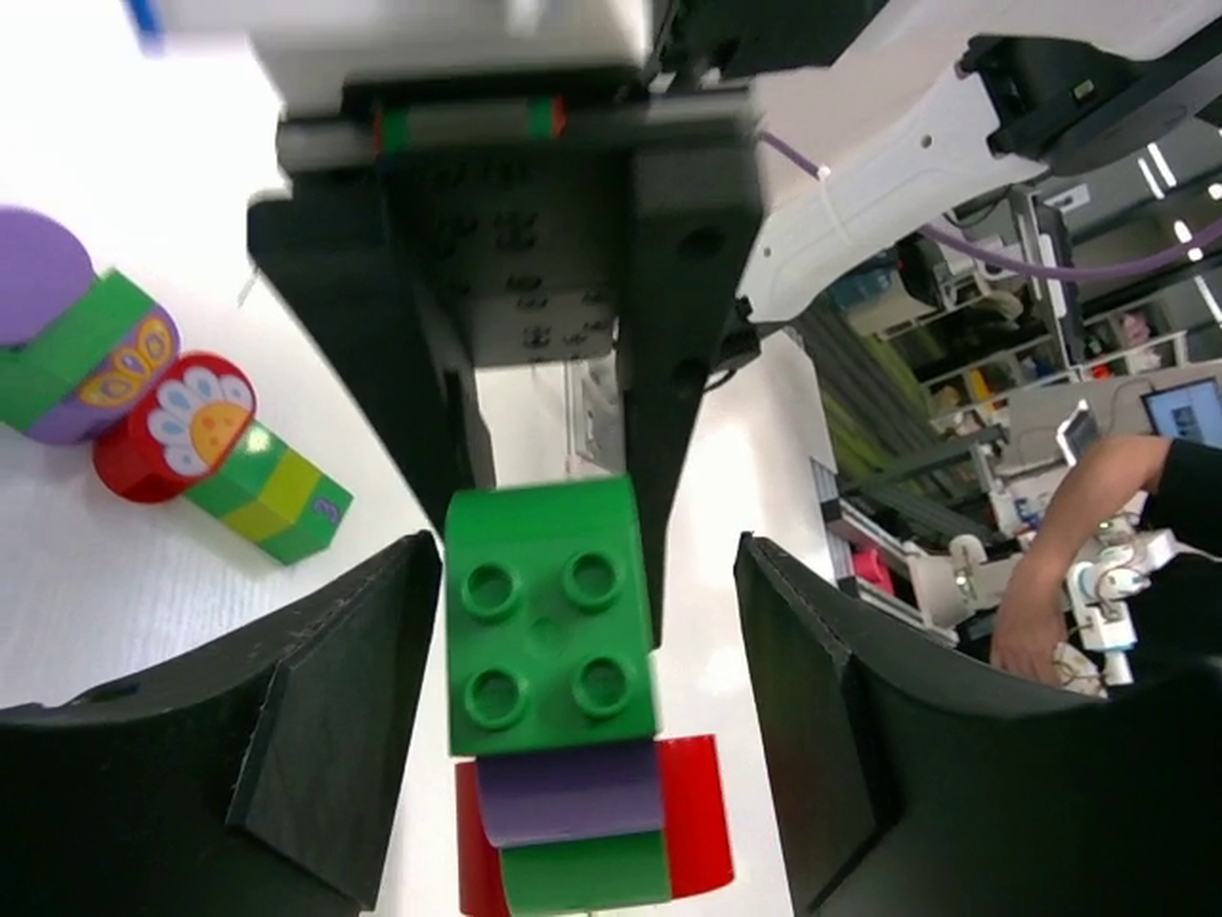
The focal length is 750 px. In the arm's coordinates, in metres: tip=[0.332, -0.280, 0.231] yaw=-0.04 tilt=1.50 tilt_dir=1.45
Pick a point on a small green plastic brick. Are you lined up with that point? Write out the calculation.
Small green plastic brick: at (545, 568)
Spot straight below the gripper: (133, 738)
Error right in the picture: about -0.022 m (measured parallel to the ground, though from here the point appears right of the landing spot)
Error up in the picture: about -0.015 m (measured parallel to the ground, though from here the point appears above the landing spot)
Picture right, in the arm's axes = (cos(yaw), sin(yaw)) = (cos(-0.04), sin(-0.04)) = (0.999, -0.040)
Picture up, in the arm's axes = (-sin(yaw), cos(yaw)) = (0.040, 0.999)
Move = error right * picture right + error up * picture up = -0.022 * (0.999, -0.040) + (-0.015) * (0.040, 0.999) = (-0.023, -0.014) m
New position = tip + move = (0.332, -0.280) + (-0.023, -0.014) = (0.309, -0.294) m
Length of the move = sqrt((-0.023)^2 + (-0.014)^2) = 0.027 m
Lined up (within 0.02 m)? 0.027 >= 0.02, so no
